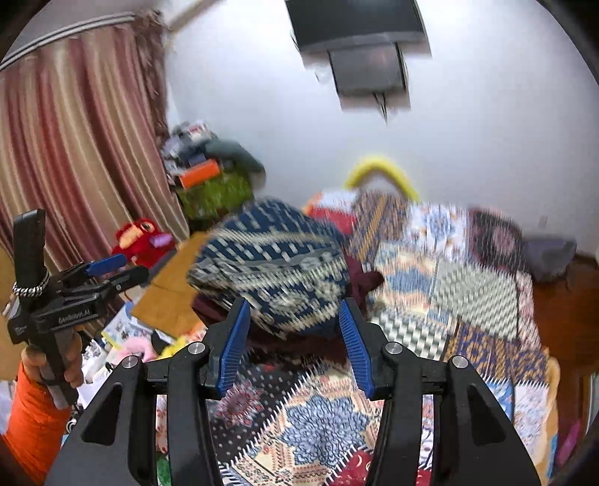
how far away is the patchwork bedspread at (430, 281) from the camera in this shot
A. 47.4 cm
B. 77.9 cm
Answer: A
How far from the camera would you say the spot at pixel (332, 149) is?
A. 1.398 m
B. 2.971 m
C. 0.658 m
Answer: A
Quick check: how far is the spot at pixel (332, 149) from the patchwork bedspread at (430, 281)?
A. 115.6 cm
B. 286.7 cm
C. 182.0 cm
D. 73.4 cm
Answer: A
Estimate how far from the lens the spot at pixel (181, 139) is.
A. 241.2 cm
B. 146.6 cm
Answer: B
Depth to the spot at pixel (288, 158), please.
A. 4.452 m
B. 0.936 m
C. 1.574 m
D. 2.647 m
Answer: C
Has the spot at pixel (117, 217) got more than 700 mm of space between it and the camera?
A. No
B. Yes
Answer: B
